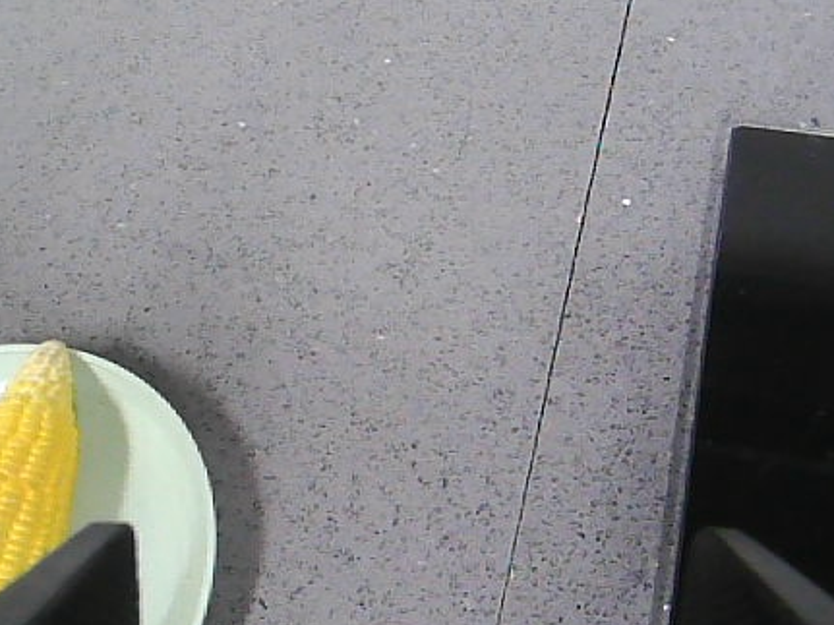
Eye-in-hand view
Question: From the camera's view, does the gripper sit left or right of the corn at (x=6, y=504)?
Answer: right

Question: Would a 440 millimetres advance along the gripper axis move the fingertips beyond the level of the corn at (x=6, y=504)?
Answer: yes

